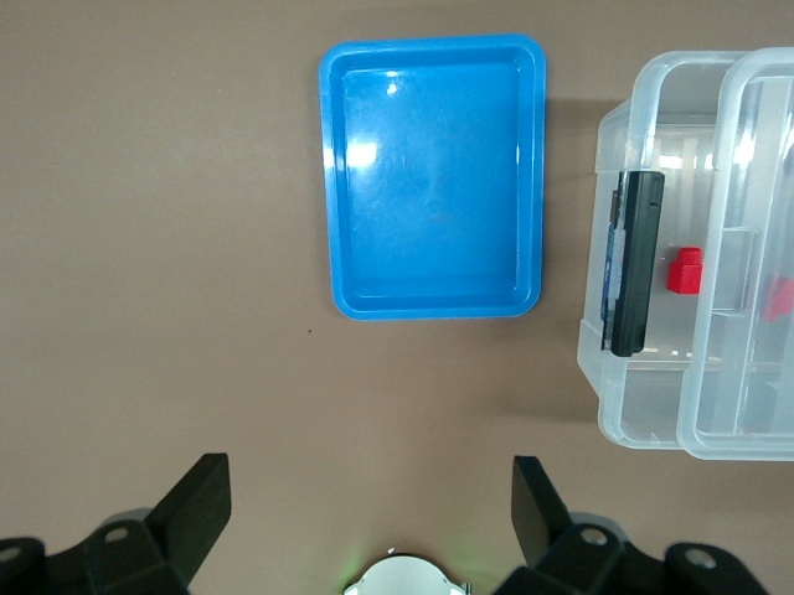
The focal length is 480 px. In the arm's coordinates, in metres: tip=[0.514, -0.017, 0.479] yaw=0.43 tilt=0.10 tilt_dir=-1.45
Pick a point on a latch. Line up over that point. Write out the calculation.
Latch: at (633, 260)
Where the gripper would land: (404, 282)
Offset right in the picture ≈ 0.223 m
Offset up in the picture ≈ 0.042 m
Picture right, in the arm's axes = (cos(yaw), sin(yaw)) = (cos(0.43), sin(0.43)) = (0.909, 0.417)
Picture up, in the arm's axes = (-sin(yaw), cos(yaw)) = (-0.417, 0.909)
Move = offset right × picture right + offset up × picture up = 0.223 × (0.909, 0.417) + 0.042 × (-0.417, 0.909) = (0.185, 0.131) m
Goal = tip + move = (0.514, -0.017) + (0.185, 0.131) = (0.699, 0.114) m
Distance to move = √(0.185² + 0.131²) = 0.227 m
Already lined up (within 0.02 m)? 0.227 ≥ 0.02, so no
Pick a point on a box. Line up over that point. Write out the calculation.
Box: at (620, 384)
Where the gripper would land: (404, 282)
Offset right in the picture ≈ 0.223 m
Offset up in the picture ≈ -0.086 m
Picture right, in the arm's axes = (cos(yaw), sin(yaw)) = (cos(0.43), sin(0.43)) = (0.909, 0.417)
Picture up, in the arm's axes = (-sin(yaw), cos(yaw)) = (-0.417, 0.909)
Move = offset right × picture right + offset up × picture up = 0.223 × (0.909, 0.417) + (-0.086) × (-0.417, 0.909) = (0.239, 0.015) m
Goal = tip + move = (0.514, -0.017) + (0.239, 0.015) = (0.753, -0.002) m
Distance to move = √(0.239² + 0.015²) = 0.239 m
Already lined up (within 0.02 m)? 0.239 ≥ 0.02, so no
